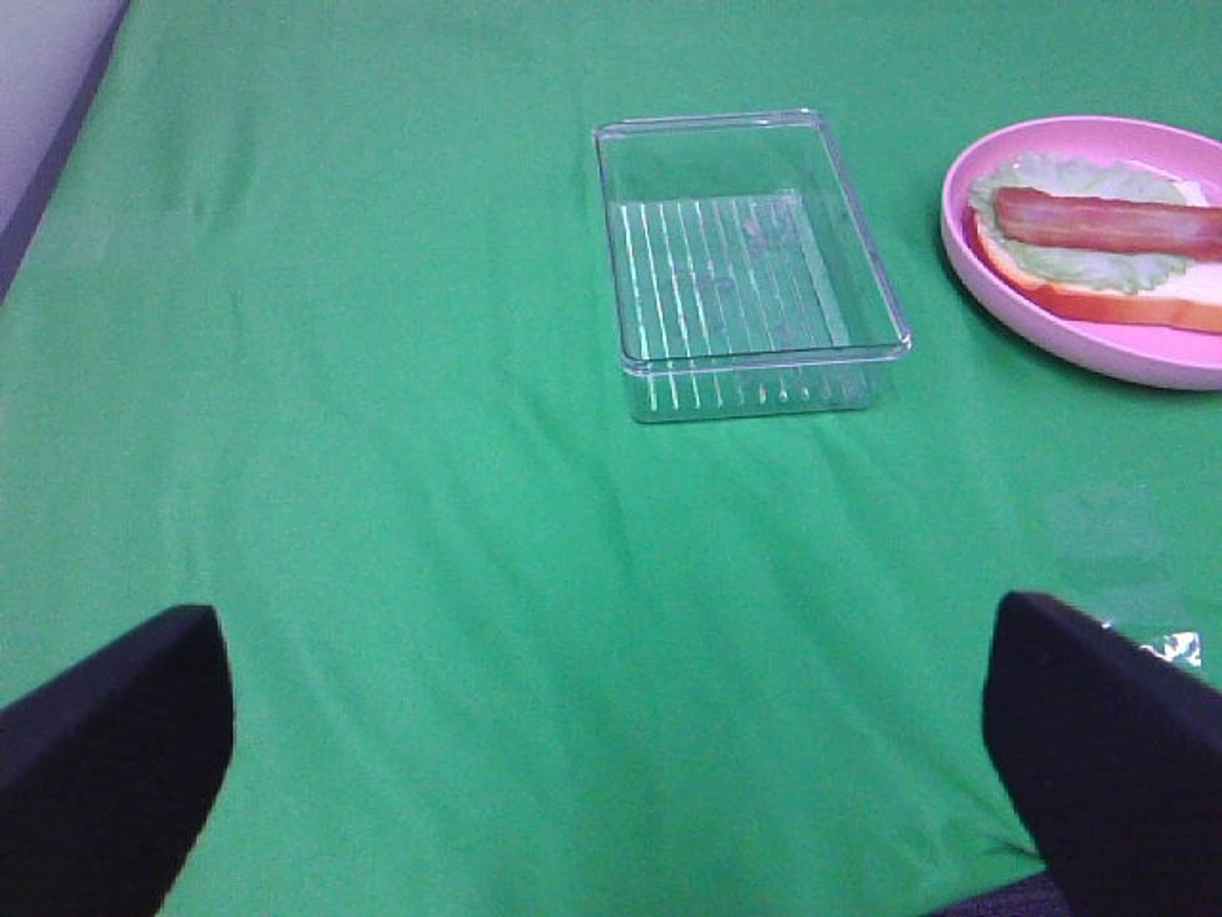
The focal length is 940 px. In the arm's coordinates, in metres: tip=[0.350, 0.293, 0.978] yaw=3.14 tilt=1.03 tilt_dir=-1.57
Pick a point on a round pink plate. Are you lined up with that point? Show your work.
Round pink plate: pixel (1148, 354)
Where the gripper would land if it went straight down: below the picture
Offset right in the picture ≈ 0.261 m
Offset up in the picture ≈ 0.249 m
Picture right, in the arm's axes = (cos(yaw), sin(yaw)) = (cos(3.14), sin(3.14)) = (-1.000, 0.002)
Picture up, in the arm's axes = (-sin(yaw), cos(yaw)) = (-0.002, -1.000)
Move = offset right × picture right + offset up × picture up = 0.261 × (-1.000, 0.002) + 0.249 × (-0.002, -1.000) = (-0.261, -0.248) m
New position = tip + move = (0.350, 0.293) + (-0.261, -0.248) = (0.089, 0.045) m
Distance to move = √((-0.261)² + (-0.248)²) = 0.360 m
Lined up (within 0.02 m)? 0.360 ≥ 0.02, so no
